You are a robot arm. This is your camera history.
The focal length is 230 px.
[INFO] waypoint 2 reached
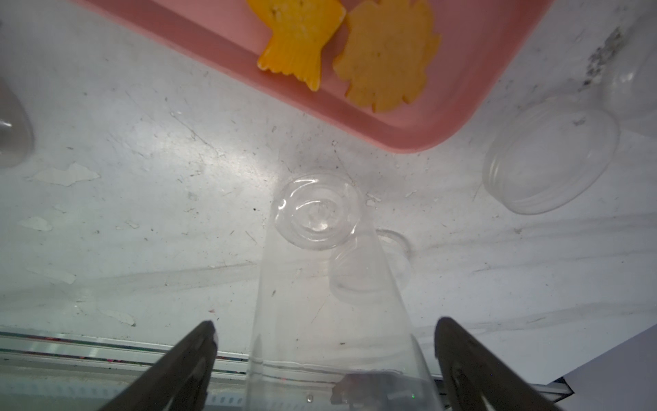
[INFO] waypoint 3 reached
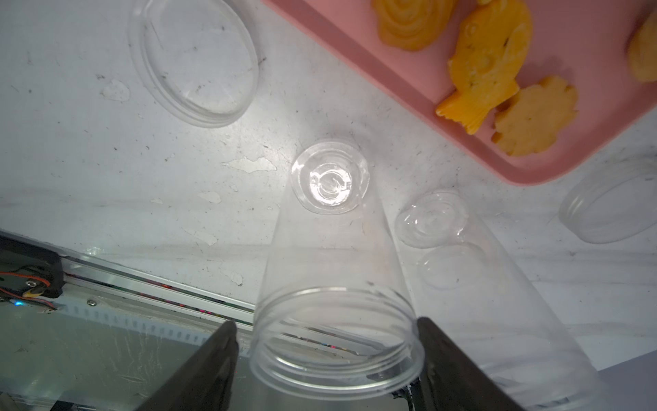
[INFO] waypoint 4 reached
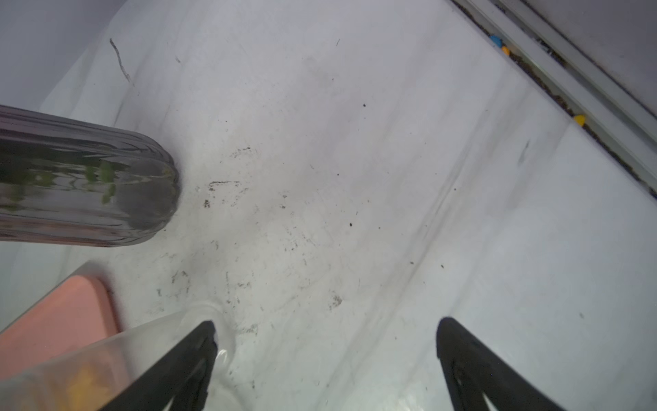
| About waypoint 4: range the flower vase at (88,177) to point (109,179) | 1.1 centimetres |
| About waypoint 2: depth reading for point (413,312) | 23.1 centimetres |
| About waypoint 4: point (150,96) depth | 25.8 centimetres |
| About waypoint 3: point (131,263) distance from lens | 23.6 centimetres |
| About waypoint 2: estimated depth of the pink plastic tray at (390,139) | 12.3 centimetres |
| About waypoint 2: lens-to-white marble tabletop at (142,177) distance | 13.6 centimetres |
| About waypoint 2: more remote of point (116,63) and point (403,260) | Point (403,260) |
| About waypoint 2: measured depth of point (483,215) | 17.1 centimetres |
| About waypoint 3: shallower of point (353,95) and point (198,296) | Point (353,95) |
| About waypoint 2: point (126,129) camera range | 12.1 centimetres |
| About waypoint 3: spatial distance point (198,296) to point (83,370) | 33.6 centimetres |
